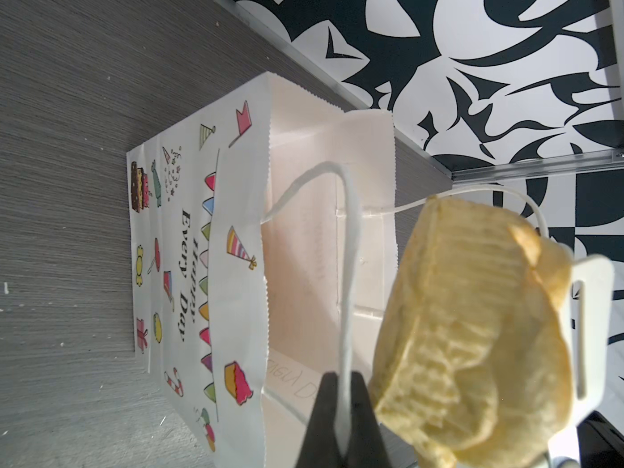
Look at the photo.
Camera distance of the spot at (28, 251)? -> 0.306 m
Does the spot at (616, 163) lie farther from the camera than the spot at (499, 177)? -> No
what depth is the spot at (606, 78) at -> 0.454 m
How far back from the lens is the spot at (111, 10)? -> 0.342 m
Is it the spot at (158, 380) or the spot at (246, 169) that's closer to the camera? -> The spot at (246, 169)
I'm wondering how far the spot at (246, 169) is from the spot at (499, 177). -> 0.905 m
Could you work out the distance between the spot at (606, 78) and the spot at (158, 380)? -> 0.751 m
